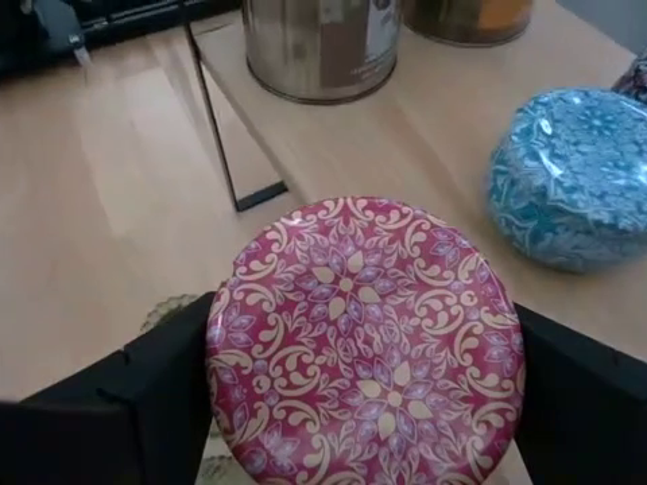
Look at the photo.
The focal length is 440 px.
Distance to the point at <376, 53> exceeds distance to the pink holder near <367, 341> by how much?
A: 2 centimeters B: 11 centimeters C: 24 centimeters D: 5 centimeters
B

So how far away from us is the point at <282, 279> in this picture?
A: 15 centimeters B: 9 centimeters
B

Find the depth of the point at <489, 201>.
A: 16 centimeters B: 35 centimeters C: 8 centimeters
A

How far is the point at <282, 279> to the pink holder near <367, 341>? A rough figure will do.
2 centimeters

